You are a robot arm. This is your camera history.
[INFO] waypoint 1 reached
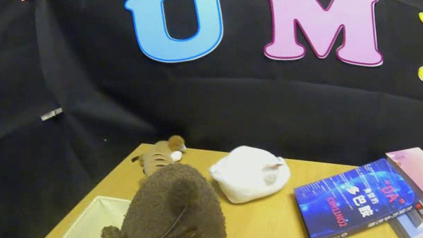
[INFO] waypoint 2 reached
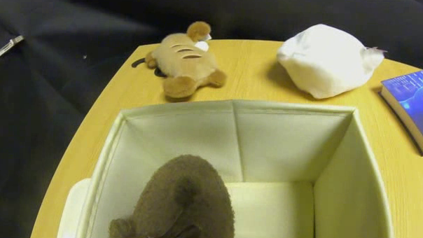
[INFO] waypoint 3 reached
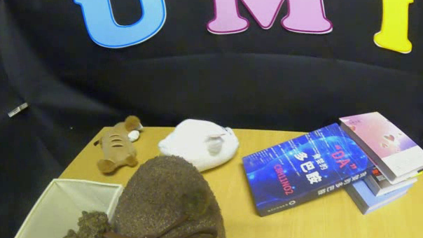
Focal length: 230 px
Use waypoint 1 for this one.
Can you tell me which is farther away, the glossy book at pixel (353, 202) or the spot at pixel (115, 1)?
spot at pixel (115, 1)

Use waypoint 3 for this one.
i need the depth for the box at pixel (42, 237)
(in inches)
11.8

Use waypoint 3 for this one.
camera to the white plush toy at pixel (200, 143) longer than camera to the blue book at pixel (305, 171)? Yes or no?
Yes.

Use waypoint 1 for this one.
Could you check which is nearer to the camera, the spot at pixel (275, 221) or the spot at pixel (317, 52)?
spot at pixel (275, 221)

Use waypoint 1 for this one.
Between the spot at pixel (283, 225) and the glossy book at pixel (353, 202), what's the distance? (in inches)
6.7

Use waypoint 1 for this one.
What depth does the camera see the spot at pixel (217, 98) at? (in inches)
30.0

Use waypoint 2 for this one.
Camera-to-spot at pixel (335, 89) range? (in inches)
13.2

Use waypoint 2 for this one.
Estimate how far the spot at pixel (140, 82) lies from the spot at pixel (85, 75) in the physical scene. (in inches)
16.2

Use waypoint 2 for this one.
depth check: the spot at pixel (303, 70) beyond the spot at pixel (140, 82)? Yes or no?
No.

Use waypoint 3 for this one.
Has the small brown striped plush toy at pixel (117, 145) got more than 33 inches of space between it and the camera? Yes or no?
No.

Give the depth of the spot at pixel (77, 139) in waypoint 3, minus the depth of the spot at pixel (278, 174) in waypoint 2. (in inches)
29.8

